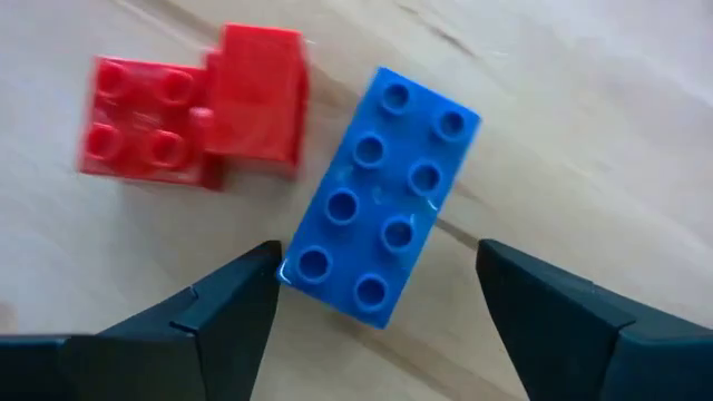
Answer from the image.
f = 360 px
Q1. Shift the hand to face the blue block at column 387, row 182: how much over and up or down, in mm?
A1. 2 millimetres left, 29 millimetres up.

